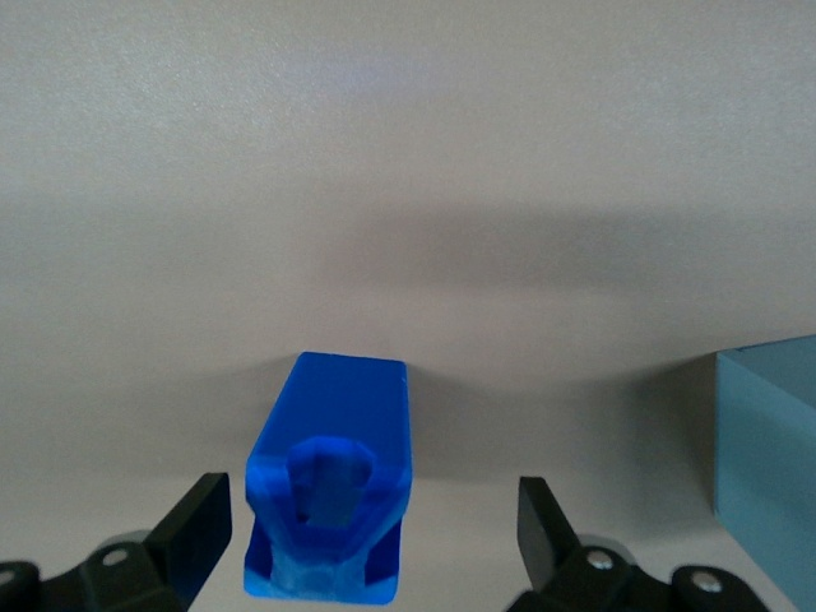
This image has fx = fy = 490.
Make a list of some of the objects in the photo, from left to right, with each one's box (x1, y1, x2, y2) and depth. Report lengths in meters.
- blue plastic block: [245, 353, 412, 604], 0.140 m
- blue plastic block: [715, 337, 816, 611], 0.199 m

